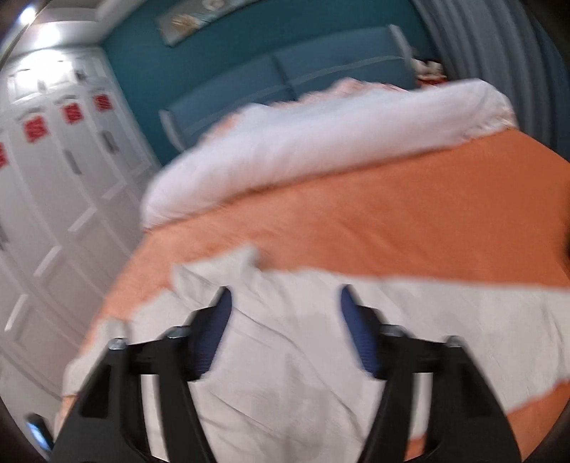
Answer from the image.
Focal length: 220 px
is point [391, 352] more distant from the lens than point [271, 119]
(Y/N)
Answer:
N.
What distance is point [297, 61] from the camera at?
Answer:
Close to 113.8 centimeters.
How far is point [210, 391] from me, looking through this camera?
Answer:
Somewhere near 23.1 centimeters.
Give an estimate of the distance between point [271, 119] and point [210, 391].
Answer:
It's about 91.5 centimeters.
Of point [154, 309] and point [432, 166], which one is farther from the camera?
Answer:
Point [432, 166] is the farther one.
